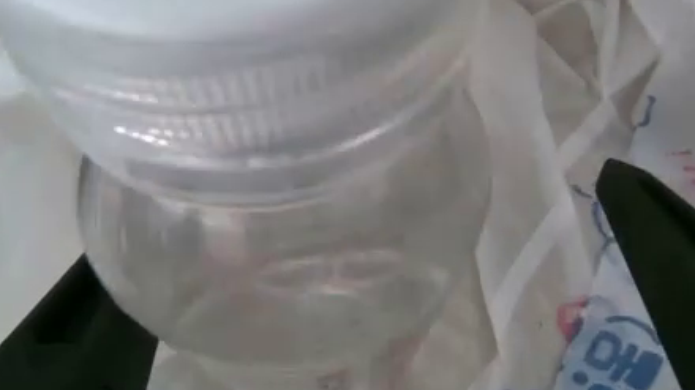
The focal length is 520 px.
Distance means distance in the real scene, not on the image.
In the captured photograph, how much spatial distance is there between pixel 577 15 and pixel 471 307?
6.11 inches

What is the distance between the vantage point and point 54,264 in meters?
0.167

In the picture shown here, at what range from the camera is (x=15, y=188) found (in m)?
0.161

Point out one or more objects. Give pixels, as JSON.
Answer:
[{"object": "bottle", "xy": [283, 255]}]

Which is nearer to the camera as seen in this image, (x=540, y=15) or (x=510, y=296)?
(x=510, y=296)

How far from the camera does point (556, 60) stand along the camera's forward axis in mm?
243

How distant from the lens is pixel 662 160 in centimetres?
21.3

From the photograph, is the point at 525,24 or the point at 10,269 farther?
the point at 525,24

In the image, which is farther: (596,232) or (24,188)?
(596,232)

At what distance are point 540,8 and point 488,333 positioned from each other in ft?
0.537

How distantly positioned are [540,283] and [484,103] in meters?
0.087

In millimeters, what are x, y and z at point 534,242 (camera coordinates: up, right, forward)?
(-19, 76, 208)

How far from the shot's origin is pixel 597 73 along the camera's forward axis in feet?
0.782

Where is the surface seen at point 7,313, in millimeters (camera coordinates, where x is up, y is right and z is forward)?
(-35, -101, 150)

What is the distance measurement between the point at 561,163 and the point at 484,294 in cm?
6.7

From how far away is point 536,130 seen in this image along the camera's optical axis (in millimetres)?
228

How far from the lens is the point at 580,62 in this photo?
0.795 feet

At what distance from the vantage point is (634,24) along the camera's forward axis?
0.241 metres
